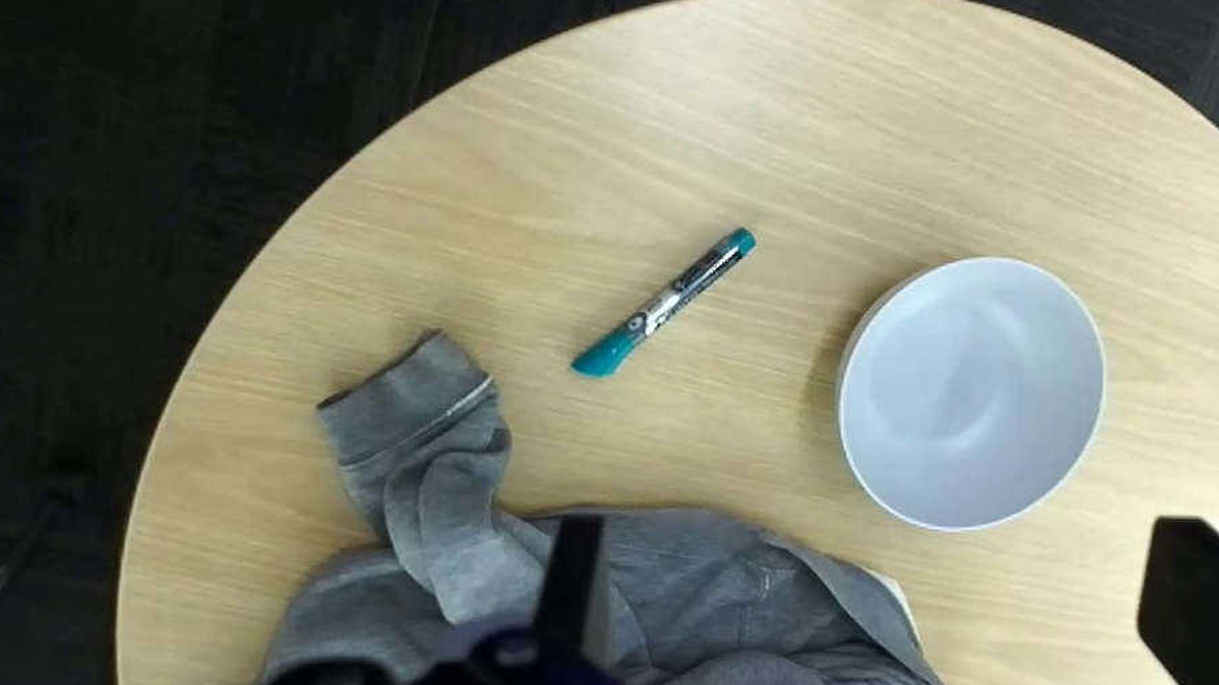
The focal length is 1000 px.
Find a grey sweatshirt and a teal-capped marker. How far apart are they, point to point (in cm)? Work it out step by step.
Grey sweatshirt: pixel (759, 630), depth ≈ 67.8 cm
Teal-capped marker: pixel (619, 341), depth ≈ 59.6 cm
Gap across the image ≈ 20.9 cm
Depth gap = 67.8 - 59.6 = 8.2 cm
Total distance = sqrt(gap across the image^2 + depth gap^2) = sqrt(20.9^2 + 8.2^2) = 22.5 cm
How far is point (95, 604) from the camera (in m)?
1.322
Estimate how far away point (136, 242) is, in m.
1.203
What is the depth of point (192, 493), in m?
0.602
